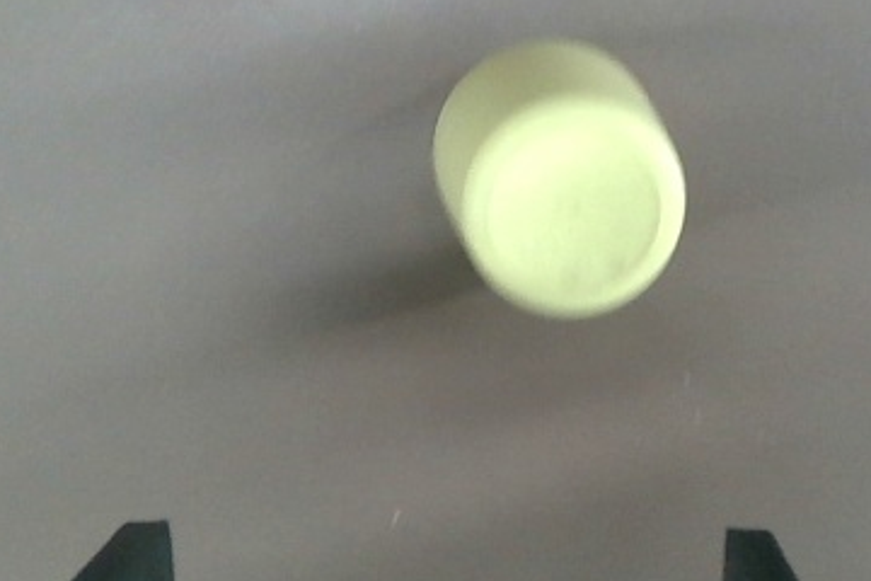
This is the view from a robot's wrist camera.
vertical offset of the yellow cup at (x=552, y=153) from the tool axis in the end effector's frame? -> Move the gripper 6.5 cm up.
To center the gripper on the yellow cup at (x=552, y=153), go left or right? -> I'm going with right.
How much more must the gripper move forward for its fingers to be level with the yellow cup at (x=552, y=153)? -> I'd say 6.9 cm.
